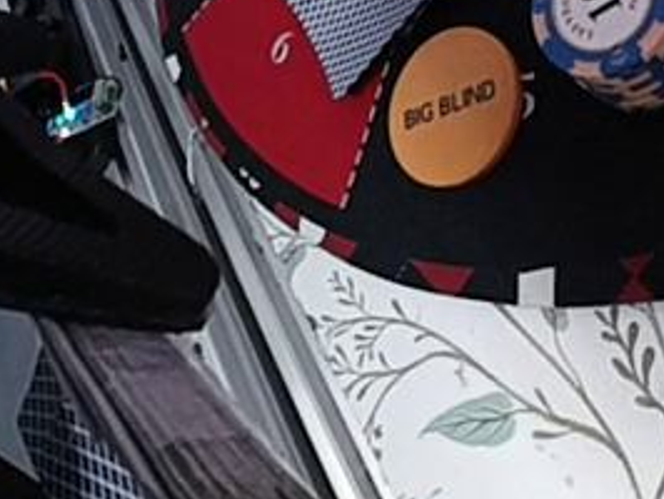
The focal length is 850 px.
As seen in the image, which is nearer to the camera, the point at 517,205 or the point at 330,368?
the point at 517,205

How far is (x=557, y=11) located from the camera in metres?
0.195

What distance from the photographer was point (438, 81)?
25.2 cm

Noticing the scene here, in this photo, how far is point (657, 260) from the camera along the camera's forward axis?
0.650 feet

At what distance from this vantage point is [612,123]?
0.693 ft

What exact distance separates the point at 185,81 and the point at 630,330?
0.762 ft

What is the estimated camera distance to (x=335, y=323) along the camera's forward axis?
0.281 m

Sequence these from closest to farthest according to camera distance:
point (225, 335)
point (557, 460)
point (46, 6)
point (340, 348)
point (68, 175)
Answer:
point (68, 175) → point (557, 460) → point (340, 348) → point (225, 335) → point (46, 6)

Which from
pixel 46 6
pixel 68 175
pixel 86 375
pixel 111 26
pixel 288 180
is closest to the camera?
pixel 86 375

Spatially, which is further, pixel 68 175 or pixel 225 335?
pixel 225 335

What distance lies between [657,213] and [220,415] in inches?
5.72

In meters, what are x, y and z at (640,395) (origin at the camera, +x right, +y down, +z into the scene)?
(0.076, 0.036, 0.199)

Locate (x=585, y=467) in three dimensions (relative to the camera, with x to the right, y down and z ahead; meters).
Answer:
(0.065, 0.056, 0.208)

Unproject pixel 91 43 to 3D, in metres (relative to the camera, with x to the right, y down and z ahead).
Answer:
(-0.132, -0.113, 0.445)

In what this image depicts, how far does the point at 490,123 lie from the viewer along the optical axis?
23.6cm

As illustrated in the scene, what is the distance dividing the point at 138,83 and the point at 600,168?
25.8 cm

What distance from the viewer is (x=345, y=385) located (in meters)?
0.274

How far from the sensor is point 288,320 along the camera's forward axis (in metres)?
0.298

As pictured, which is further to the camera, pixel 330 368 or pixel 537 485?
pixel 330 368

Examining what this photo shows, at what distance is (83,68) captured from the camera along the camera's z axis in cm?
43.9

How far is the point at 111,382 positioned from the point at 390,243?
0.582ft

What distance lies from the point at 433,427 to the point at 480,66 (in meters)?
0.106

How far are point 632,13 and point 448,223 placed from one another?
89 millimetres
